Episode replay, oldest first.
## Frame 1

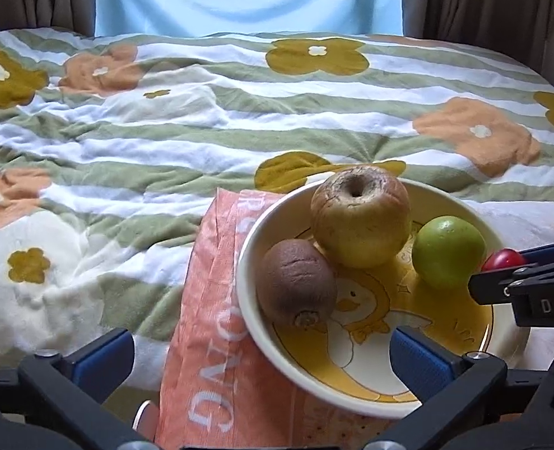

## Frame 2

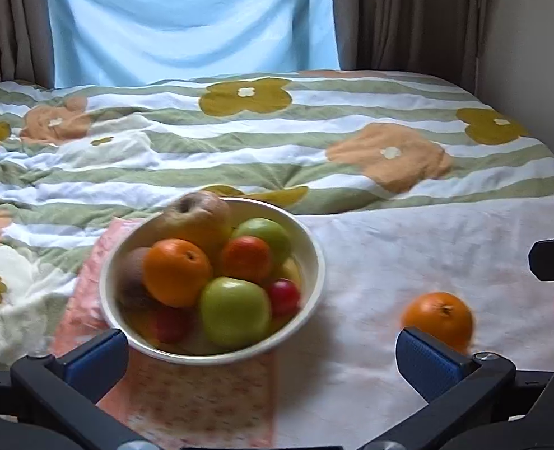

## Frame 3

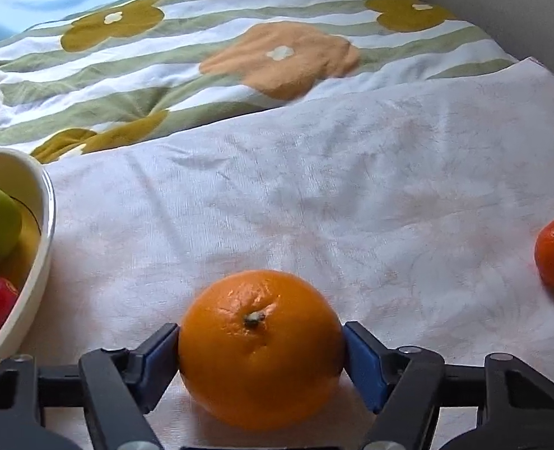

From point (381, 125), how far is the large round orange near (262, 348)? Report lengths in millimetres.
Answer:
200 mm
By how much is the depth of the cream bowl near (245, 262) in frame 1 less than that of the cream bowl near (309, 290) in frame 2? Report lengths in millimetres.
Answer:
83 mm
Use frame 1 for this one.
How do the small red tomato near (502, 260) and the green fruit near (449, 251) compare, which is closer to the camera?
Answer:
the small red tomato
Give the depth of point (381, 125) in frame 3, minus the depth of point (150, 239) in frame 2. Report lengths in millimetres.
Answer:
-129 mm
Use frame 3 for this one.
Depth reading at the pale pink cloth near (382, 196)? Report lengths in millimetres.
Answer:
228 mm
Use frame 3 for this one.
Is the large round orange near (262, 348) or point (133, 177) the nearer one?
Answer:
the large round orange near (262, 348)
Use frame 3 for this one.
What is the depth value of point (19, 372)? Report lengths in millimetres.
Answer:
81 mm
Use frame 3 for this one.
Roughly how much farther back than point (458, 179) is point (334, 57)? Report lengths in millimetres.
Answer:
472 mm
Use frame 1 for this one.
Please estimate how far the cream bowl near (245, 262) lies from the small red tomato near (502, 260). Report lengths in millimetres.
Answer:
156 mm
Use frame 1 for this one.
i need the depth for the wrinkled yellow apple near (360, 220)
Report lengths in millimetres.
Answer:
260 mm
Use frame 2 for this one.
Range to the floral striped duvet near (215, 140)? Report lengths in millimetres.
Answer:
988 mm
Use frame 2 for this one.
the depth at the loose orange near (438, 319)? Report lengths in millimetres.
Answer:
291 mm
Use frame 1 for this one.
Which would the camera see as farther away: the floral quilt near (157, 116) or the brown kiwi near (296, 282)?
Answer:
the floral quilt
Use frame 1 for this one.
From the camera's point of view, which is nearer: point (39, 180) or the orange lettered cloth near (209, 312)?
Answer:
the orange lettered cloth near (209, 312)
